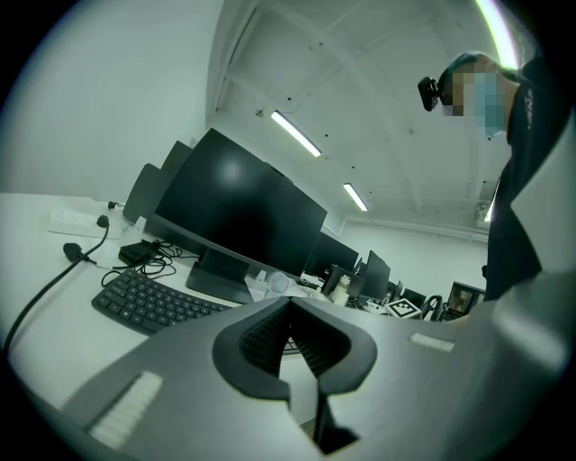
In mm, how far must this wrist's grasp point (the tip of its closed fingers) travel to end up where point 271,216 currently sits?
358

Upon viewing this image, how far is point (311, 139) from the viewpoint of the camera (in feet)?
9.316

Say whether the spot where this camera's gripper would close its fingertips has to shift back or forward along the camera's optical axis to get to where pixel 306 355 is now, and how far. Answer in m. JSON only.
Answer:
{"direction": "back", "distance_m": 0.032}

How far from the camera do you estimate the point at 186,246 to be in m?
0.488

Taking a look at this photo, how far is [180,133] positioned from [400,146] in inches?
154.83

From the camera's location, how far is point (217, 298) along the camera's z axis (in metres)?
0.323

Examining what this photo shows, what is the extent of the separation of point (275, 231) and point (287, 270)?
15.4 cm

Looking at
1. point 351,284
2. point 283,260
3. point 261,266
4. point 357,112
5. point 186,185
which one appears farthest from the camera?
point 357,112

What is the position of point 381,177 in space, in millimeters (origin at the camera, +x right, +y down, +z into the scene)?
(2387, -1330, 2953)

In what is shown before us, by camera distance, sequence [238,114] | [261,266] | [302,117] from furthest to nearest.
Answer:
1. [238,114]
2. [302,117]
3. [261,266]

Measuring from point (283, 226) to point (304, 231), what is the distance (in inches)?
3.69

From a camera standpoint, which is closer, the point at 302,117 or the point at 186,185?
the point at 186,185

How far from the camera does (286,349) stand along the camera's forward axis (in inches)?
9.30

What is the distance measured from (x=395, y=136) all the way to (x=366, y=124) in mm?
593

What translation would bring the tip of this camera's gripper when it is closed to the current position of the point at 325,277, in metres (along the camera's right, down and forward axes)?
(0.326, 0.374, 1.036)

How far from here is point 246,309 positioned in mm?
80

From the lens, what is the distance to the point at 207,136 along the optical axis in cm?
32.7

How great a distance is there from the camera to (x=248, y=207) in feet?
1.341

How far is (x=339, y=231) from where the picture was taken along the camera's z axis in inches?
194.33

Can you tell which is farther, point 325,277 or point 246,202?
point 325,277

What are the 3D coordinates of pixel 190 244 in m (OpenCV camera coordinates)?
(-0.406, 0.062, 0.495)

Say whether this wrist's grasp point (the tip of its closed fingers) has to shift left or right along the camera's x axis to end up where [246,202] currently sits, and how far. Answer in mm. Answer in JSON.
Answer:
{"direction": "left", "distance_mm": 136}

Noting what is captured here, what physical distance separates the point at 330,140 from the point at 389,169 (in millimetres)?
1542

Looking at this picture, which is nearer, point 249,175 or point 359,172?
point 249,175

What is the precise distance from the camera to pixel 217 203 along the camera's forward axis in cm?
36.2

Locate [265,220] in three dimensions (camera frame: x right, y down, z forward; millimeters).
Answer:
(-71, -31, 439)

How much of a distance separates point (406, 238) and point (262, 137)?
5.052 metres
